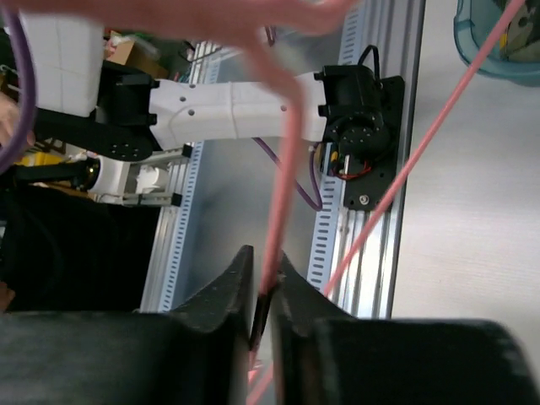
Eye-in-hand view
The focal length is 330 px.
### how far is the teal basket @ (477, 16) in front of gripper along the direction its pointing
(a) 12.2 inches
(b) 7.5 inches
a

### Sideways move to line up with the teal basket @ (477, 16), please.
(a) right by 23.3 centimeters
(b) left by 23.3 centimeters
a

